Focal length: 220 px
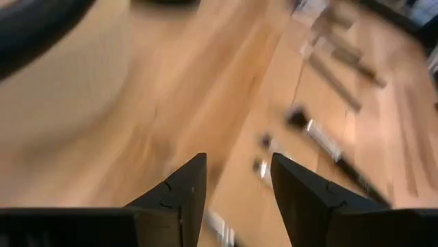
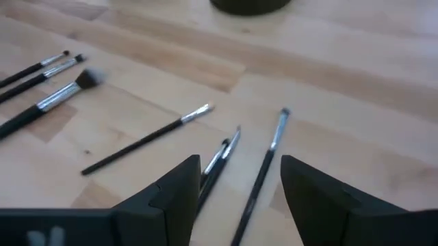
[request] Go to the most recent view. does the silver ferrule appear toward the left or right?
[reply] left
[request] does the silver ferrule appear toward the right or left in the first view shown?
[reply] right
